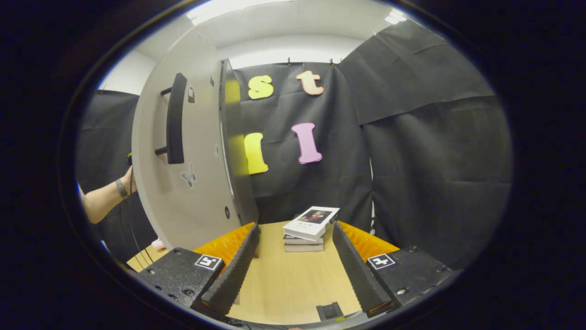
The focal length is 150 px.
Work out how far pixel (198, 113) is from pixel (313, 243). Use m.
Around 0.631 meters.
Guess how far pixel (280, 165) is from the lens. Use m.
Its depth is about 0.962 meters.
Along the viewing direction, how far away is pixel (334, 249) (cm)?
Approximately 51.2 centimeters.
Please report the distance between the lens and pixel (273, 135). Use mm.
Roughly 965 millimeters.
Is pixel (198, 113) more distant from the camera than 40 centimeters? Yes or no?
no
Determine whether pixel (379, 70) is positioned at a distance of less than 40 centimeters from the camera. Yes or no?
no
